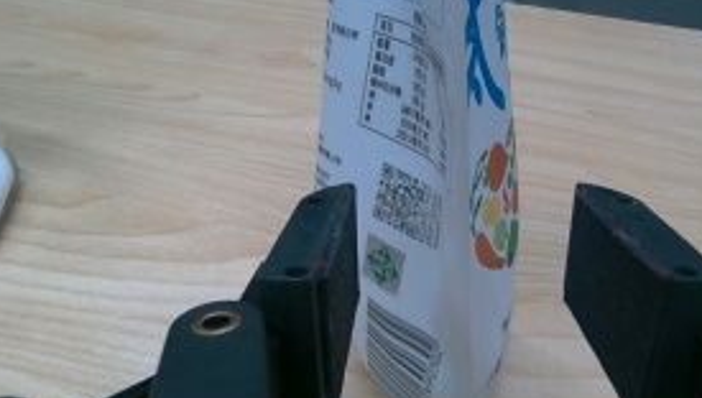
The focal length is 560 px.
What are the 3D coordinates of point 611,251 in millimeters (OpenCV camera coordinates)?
(42, 8, 84)

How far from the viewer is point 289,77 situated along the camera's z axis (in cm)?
35.1

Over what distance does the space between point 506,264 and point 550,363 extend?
0.054m

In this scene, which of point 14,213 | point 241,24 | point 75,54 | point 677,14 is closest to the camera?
point 14,213

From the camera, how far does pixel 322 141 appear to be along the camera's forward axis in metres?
0.145

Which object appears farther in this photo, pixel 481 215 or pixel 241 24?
pixel 241 24

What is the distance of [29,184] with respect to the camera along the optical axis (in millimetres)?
268

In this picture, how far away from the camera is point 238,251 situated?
229mm

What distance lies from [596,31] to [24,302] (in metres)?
0.396

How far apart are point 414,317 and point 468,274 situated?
0.025 metres

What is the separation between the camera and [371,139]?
0.440 ft

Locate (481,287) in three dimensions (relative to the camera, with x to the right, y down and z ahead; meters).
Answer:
(0.034, 0.023, 0.140)

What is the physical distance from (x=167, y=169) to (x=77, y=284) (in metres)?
0.075

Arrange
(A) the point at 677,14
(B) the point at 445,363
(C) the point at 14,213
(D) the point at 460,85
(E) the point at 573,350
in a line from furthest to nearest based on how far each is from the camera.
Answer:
(A) the point at 677,14 → (C) the point at 14,213 → (E) the point at 573,350 → (B) the point at 445,363 → (D) the point at 460,85

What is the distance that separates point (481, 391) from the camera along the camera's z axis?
150 millimetres

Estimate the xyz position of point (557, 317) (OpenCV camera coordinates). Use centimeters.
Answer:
(7.6, 4.3, 19.4)

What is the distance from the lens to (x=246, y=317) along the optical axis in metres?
0.074

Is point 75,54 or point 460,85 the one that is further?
point 75,54

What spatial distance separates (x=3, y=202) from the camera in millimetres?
244

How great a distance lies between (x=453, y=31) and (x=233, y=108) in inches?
9.09

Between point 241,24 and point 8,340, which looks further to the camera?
point 241,24

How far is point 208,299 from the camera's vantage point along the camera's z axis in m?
0.209
